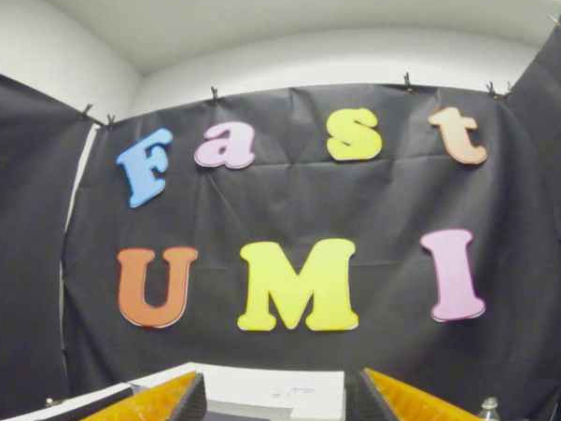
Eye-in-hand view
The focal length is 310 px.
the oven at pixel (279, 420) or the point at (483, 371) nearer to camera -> The oven at pixel (279, 420).
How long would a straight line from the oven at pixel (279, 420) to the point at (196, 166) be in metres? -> Roughly 0.944 metres.
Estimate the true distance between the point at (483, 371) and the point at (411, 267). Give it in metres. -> Roughly 0.440 metres.
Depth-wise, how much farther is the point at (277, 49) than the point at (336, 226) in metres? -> Roughly 1.028 metres.
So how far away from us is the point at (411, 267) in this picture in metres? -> Roughly 0.797 metres.
